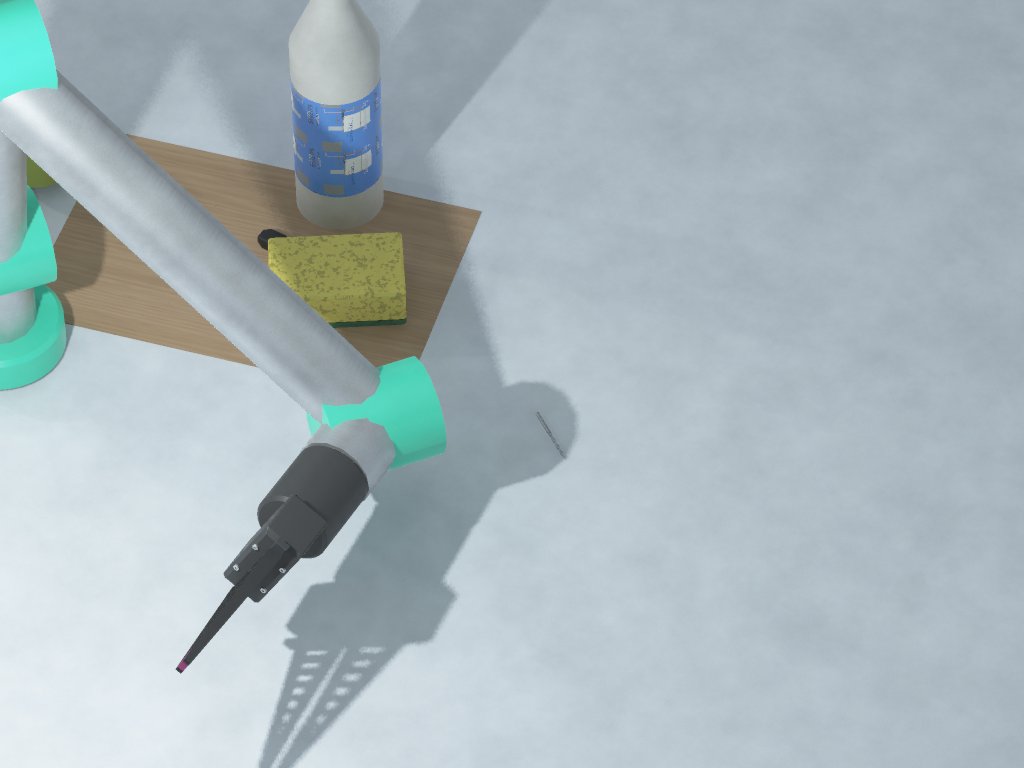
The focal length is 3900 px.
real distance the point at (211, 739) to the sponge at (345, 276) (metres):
0.46
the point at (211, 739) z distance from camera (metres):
3.00
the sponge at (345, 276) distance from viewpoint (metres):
3.27
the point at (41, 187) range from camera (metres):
3.40
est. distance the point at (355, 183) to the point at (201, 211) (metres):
0.35
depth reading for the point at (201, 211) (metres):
2.99
